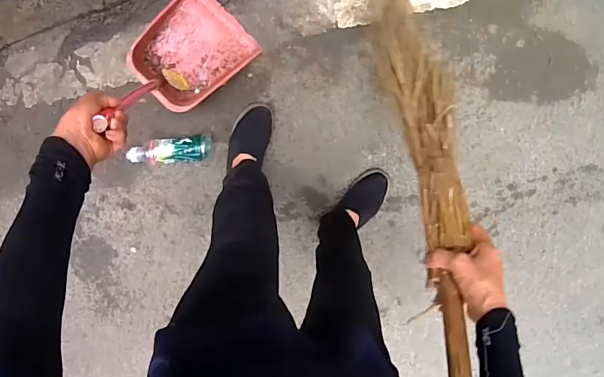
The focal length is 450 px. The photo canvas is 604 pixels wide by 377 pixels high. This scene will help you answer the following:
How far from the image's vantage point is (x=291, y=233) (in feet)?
4.297

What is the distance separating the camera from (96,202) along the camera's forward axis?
4.268 ft

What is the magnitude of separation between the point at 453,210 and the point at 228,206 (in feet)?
1.534

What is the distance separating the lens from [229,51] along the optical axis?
1.125 metres

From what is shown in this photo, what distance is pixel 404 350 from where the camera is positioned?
141.3 cm

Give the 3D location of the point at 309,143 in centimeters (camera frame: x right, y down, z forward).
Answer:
(2.0, -12.3, 120.6)

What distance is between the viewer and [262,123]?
1.176 m

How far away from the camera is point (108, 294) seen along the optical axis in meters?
1.402

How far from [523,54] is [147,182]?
115.7 cm

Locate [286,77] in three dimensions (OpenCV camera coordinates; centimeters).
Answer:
(-4.1, -29.7, 116.2)

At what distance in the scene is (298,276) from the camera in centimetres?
133.7

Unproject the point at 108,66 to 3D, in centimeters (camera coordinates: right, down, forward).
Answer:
(-54.5, -36.2, 115.0)

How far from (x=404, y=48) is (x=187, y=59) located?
55.5cm

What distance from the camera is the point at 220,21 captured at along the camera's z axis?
42.83 inches

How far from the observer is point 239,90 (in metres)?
1.178

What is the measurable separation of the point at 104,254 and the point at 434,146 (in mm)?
1096
